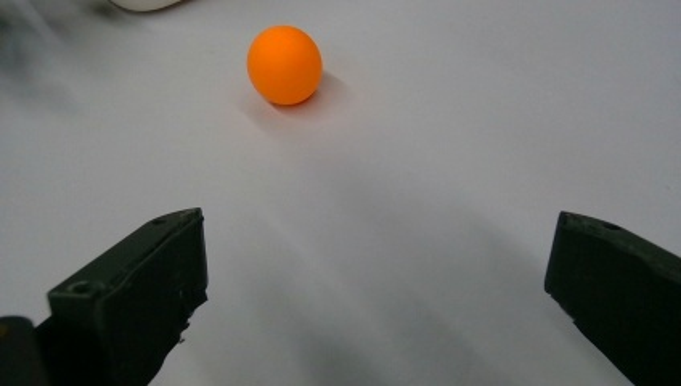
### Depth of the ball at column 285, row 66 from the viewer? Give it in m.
Roughly 0.174 m.

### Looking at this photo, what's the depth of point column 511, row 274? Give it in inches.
That's 5.3 in.

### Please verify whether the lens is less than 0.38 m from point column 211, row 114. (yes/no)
Yes.

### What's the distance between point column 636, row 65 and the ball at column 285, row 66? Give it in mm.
Looks like 204 mm.

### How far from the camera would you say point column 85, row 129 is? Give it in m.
I'd say 0.198 m.

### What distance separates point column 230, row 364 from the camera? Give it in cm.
Its depth is about 12.3 cm.

